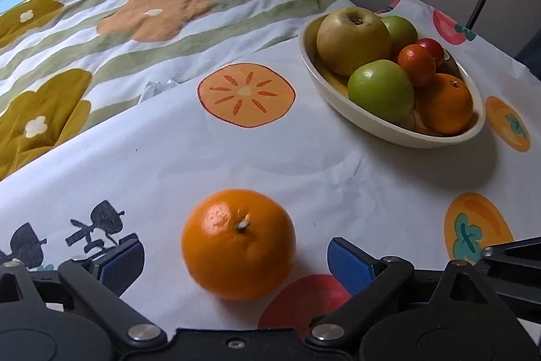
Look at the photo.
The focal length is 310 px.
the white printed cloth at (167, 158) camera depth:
0.23 m
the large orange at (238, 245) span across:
0.06 m
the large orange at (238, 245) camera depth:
0.14 m
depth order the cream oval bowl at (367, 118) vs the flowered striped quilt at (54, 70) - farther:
The flowered striped quilt
